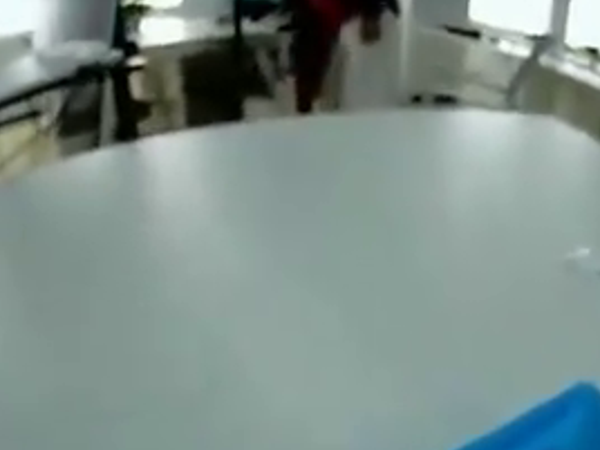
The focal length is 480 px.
Which is farther out, point (218, 323) or point (435, 59)? Answer: point (435, 59)
Estimate the camera's range to point (184, 444). Answer in centimetres. Just the number. Answer: 21.9
point (157, 430) or point (133, 146) nearer to camera Answer: point (157, 430)
Depth to point (433, 30), please. Answer in centimetres. Just the number. Answer: 308.7
How far does point (52, 399) lie from the point of view of this shot? Answer in centimetres. Just the number. Answer: 23.9
